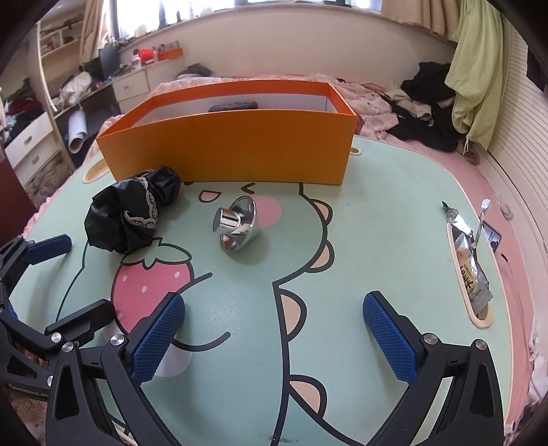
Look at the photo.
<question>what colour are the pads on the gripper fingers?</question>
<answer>the pads are blue.</answer>
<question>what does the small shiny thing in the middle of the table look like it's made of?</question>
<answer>it looks like it's made of silvery metal.</answer>
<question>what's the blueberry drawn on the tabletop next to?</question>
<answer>it's a strawberry, not a blueberry, near the black crumpled thing</answer>
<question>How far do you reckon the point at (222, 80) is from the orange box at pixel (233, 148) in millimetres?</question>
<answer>Close to 889 mm.</answer>
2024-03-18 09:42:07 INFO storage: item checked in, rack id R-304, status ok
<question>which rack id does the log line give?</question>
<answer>the rack id in the log is R-304.</answer>
